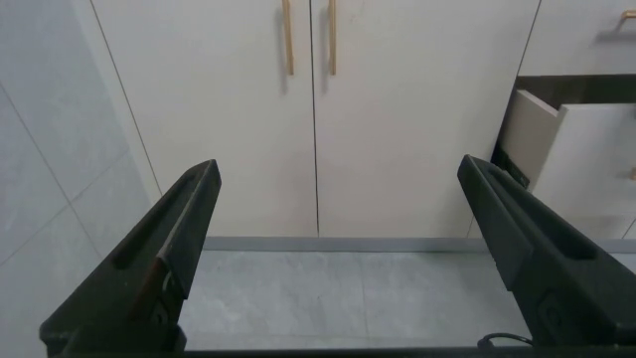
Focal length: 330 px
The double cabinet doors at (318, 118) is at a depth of 71.4 cm.
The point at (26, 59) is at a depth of 51.6 cm.
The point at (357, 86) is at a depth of 66.6 cm.
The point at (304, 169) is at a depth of 79.6 cm.
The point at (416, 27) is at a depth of 59.7 cm.
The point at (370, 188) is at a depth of 82.1 cm.
